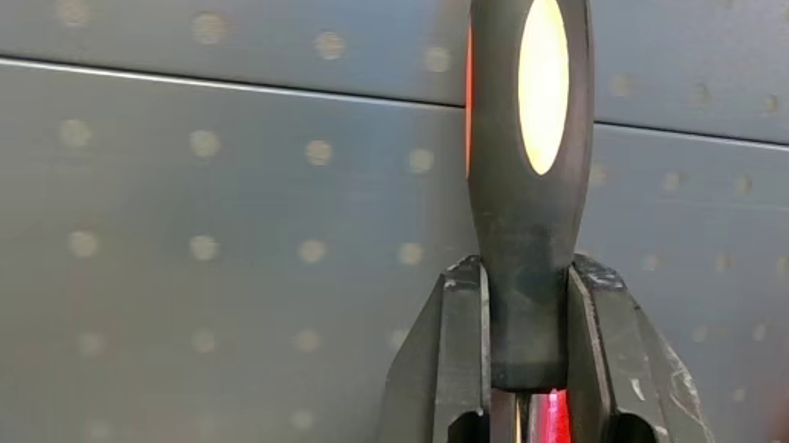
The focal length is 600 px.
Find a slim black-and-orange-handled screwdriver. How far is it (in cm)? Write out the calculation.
Pixel: (529, 55)
Edges: (467, 160), (589, 160)
Span in pixels = 589 − 467 = 122 px
Physical span ≈ 2.3 cm
Distance from the camera = focal length × physical span / span in pixels = 600 × 2.3 / 122 = 11.3 cm
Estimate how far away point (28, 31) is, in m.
0.114
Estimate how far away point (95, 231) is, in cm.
13.1
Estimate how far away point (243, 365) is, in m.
0.151
